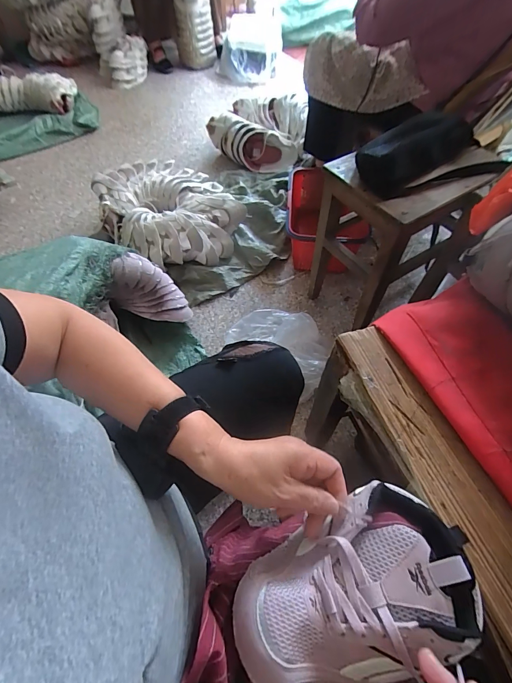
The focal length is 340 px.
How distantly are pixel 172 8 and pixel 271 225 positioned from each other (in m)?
1.361

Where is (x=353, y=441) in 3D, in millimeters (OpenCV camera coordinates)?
(236, 240, 819)

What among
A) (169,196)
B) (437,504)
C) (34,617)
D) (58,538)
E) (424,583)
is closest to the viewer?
(34,617)

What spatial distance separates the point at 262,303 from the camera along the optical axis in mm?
1061

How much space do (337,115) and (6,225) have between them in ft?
4.013

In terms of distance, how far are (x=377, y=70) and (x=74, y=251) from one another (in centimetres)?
91.3

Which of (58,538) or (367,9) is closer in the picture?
(58,538)

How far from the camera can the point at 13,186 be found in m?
1.334

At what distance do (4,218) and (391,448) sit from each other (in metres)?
1.526

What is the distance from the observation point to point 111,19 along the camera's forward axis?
1655mm

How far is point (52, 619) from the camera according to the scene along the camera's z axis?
0.562 ft

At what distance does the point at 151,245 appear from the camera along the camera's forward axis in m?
1.044

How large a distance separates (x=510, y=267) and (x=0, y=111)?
2217mm

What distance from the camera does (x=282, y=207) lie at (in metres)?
1.242

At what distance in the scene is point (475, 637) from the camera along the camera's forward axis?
258 millimetres

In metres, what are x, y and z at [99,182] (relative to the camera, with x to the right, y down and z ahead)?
(-0.516, -0.524, 1.121)

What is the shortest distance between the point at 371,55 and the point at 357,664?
1199 mm

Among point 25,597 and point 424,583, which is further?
point 424,583

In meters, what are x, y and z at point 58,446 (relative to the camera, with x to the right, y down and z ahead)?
(-0.121, 0.064, 0.209)

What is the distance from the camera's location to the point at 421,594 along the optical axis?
0.274m

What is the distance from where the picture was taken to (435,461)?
362 millimetres

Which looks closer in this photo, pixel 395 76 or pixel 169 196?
pixel 395 76

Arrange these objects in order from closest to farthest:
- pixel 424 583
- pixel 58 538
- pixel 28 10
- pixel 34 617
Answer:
pixel 34 617 < pixel 58 538 < pixel 424 583 < pixel 28 10
